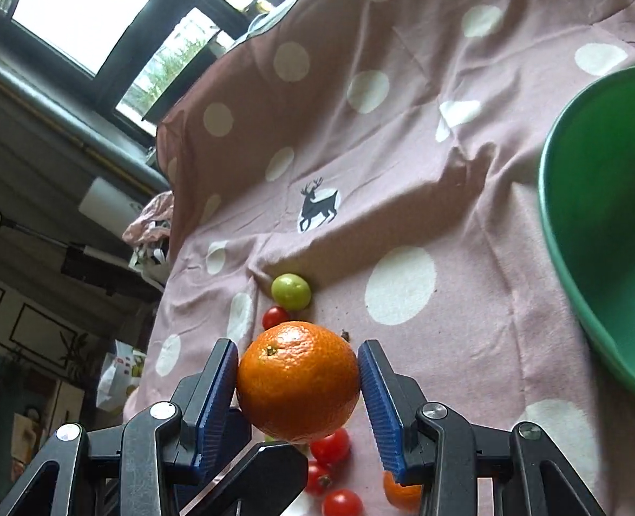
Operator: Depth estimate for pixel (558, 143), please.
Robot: 143 millimeters
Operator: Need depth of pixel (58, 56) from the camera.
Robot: 865 millimeters
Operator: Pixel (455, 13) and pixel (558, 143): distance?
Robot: 344 millimeters
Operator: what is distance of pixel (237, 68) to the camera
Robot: 518 millimeters
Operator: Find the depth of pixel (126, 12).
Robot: 831 millimeters
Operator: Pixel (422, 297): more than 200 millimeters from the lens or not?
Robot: Yes
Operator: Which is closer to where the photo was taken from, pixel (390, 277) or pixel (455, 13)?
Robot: Pixel (390, 277)
